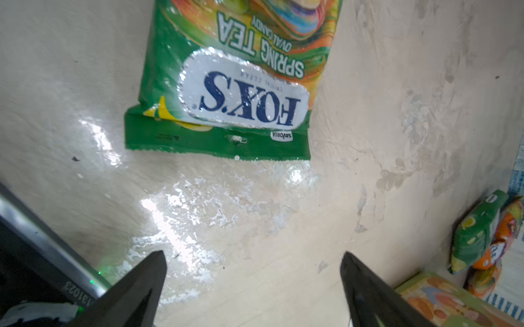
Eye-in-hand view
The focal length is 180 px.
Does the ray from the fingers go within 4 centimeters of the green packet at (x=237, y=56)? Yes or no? no
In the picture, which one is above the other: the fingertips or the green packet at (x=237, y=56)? the green packet at (x=237, y=56)
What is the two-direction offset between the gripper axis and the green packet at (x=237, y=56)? left: 0.6 centimeters; up: 8.9 centimeters
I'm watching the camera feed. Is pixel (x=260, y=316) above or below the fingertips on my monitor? below
